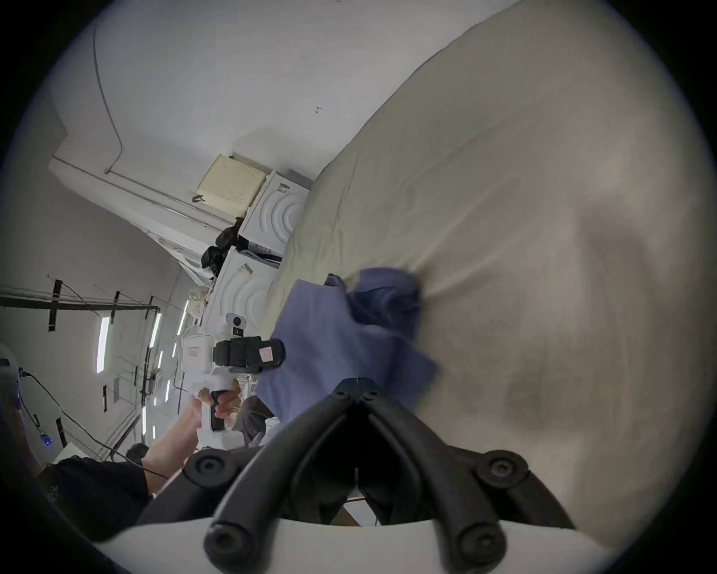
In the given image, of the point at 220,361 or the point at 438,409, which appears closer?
the point at 438,409

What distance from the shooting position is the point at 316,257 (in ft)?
1.60

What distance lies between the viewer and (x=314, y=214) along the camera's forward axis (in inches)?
30.83

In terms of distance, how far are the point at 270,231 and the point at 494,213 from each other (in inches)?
55.59

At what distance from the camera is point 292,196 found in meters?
1.41

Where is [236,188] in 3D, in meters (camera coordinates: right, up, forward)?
(-0.928, 0.752, 1.333)

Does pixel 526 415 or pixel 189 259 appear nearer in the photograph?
pixel 526 415

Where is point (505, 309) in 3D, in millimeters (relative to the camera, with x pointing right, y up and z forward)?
(82, -12, 100)

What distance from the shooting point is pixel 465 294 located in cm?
12.7

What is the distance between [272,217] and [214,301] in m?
0.67

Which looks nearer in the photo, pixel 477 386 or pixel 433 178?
pixel 477 386

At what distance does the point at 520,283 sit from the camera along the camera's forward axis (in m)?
0.10

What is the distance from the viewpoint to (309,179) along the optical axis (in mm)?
1556

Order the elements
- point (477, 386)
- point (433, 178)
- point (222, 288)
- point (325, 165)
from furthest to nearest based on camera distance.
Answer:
point (325, 165) → point (222, 288) → point (433, 178) → point (477, 386)

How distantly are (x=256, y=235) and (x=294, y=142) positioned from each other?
690 millimetres

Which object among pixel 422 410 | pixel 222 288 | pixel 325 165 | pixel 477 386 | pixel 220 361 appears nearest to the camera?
pixel 477 386

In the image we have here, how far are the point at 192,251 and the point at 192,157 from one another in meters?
1.13

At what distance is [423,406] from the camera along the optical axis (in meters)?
0.12

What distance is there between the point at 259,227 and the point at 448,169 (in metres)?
1.36

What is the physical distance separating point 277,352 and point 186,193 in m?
2.55

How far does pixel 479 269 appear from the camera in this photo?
0.402ft

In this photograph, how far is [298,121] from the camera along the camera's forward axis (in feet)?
3.30

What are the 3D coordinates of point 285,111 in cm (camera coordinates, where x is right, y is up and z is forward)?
(-43.7, 105.4, 93.4)
